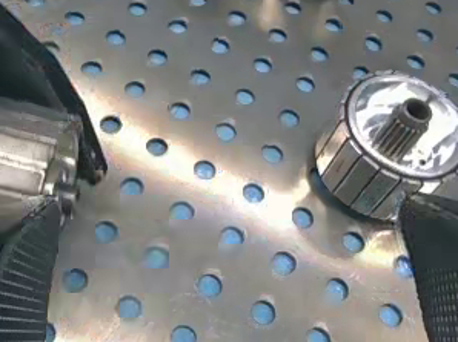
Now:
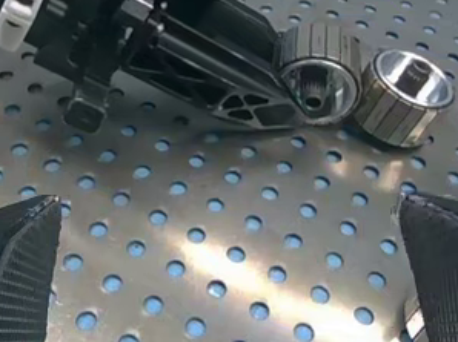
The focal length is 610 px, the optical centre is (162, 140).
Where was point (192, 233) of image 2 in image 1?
[88, 68]
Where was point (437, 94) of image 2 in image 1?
out of view
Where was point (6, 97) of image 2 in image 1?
out of view
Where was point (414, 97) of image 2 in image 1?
out of view
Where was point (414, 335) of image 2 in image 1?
[324, 172]
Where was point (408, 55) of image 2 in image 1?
out of view
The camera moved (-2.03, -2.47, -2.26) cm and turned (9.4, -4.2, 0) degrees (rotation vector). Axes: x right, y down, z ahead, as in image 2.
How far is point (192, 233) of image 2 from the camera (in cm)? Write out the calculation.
Match in image 1: (88, 68)
Lens distortion: small
Without the rotation = (88, 68) rotated by (-9.4, 4.2, 0) degrees = (133, 169)
Shift in y = 169 - 233 = -64 px
Pixels from centre = 169 - 140 = 29 px
Depth = (focal length × move down - pixels from centre × move ahead) / shift = (610 × (-2.47) - 29 × (-2.26)) / (-64) = (-1506.7 - (-65.54)) / (-64) = -1441.16 / (-64) = 22.5 cm
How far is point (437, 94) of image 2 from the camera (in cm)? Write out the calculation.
Match in image 1: out of view, so can't triangulate
Estimated depth ≈ 24.5 cm
